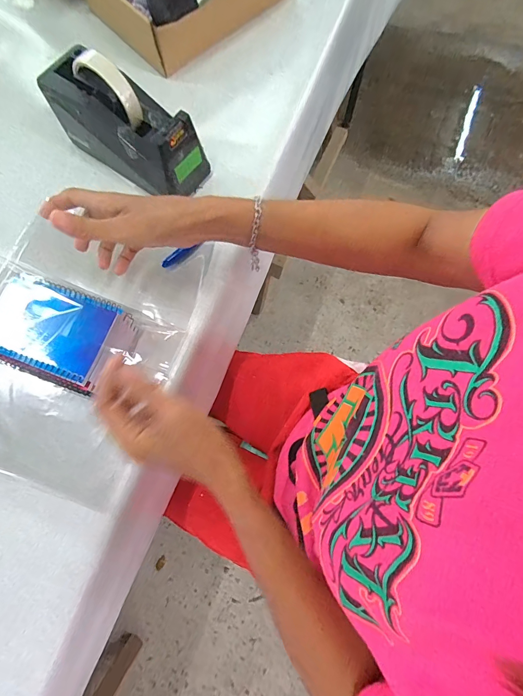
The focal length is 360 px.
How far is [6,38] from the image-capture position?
568mm

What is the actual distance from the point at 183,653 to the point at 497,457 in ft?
3.780

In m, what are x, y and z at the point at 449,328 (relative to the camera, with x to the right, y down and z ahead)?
(0.129, -0.013, 0.249)

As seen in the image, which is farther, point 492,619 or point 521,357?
point 521,357

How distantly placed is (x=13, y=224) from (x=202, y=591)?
1.033 m

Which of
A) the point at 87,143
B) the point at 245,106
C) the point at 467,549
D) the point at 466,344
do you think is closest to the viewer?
the point at 467,549

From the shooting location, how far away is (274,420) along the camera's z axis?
51.9 cm

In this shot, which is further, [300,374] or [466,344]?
[300,374]

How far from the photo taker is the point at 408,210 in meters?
0.339

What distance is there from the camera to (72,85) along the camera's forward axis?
41.4 cm

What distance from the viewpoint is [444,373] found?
24.4 cm

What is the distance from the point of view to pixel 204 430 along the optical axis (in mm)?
290

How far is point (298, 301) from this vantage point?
129.2 cm

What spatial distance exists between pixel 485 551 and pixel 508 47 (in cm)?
203.7

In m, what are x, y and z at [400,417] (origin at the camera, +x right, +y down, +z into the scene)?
(0.099, 0.051, 0.255)

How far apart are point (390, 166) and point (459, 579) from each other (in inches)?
58.90

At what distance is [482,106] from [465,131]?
4.09 inches

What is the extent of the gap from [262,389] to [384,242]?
0.927 feet

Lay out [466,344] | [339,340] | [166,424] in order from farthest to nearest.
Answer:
[339,340] → [166,424] → [466,344]

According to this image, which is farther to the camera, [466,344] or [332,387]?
[332,387]

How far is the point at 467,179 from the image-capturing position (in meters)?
1.359

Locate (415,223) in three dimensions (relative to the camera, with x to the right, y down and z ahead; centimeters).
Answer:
(14.2, -11.4, 33.8)

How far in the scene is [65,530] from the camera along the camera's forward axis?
13.74 inches
